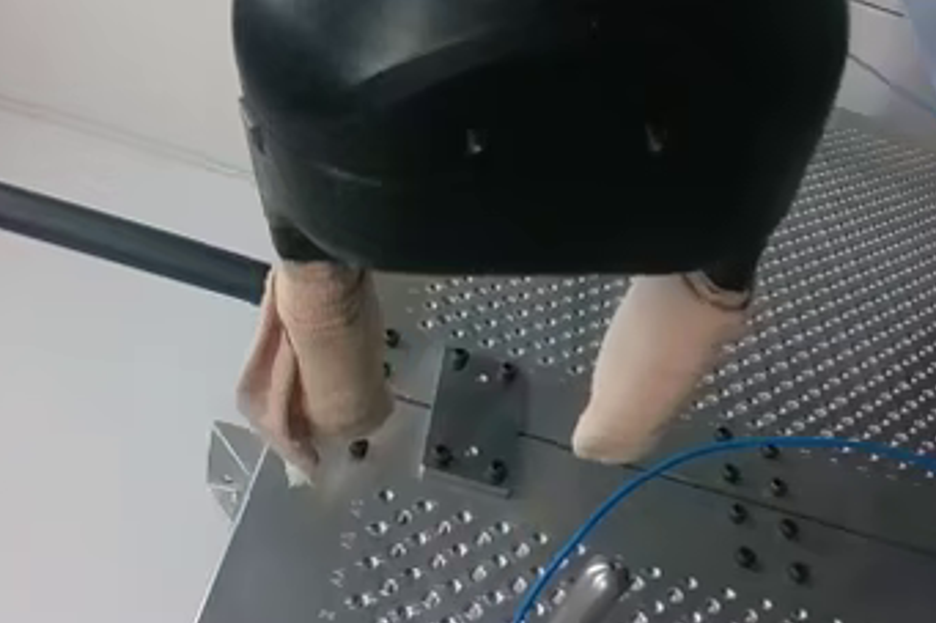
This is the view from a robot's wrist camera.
[request] What's the depth of the small bolted plate in this frame? Report lengths in centimeters.
[reply] 45.3 cm.
[request] Let's figure out how wide the small bolted plate is. Report lengths in centimeters.
[reply] 5.6 cm.
[request] The small bolted plate @ (476, 432) and the metal post @ (583, 602): distance? Report lengths in centimeters.
[reply] 23.7 cm.
